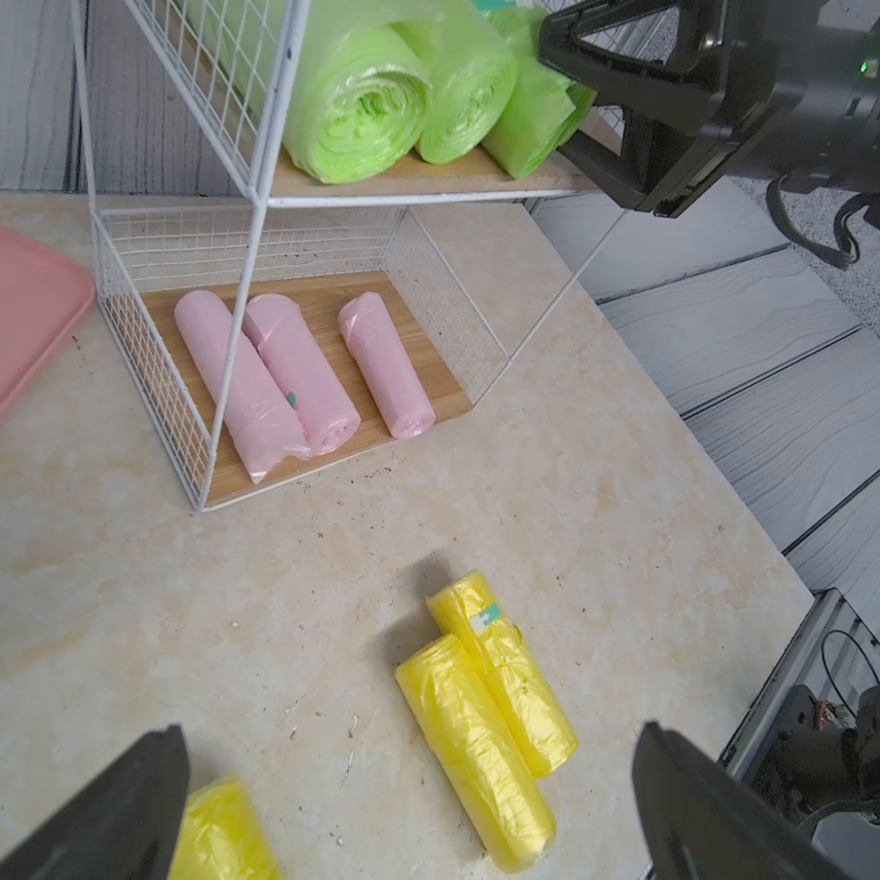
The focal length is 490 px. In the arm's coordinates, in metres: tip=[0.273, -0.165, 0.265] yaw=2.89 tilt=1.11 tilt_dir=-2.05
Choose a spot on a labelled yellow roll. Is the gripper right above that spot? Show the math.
Labelled yellow roll: pixel (221, 851)
Going straight down, the gripper lands at: (231, 796)
Offset right in the image ≈ -0.002 m
Offset up in the image ≈ -0.021 m
Image right, in the arm's axes = (cos(yaw), sin(yaw)) = (cos(2.89), sin(2.89)) = (-0.969, 0.249)
Image up, in the arm's axes = (-sin(yaw), cos(yaw)) = (-0.249, -0.969)
Move = offset right × image right + offset up × image up = -0.002 × (-0.969, 0.249) + (-0.021) × (-0.249, -0.969) = (0.007, 0.020) m
Goal = tip + move = (0.273, -0.165) + (0.007, 0.020) = (0.280, -0.145) m
Distance to move = √(0.007² + 0.020²) = 0.021 m
Lined up (within 0.02 m)? 0.021 ≥ 0.02, so no
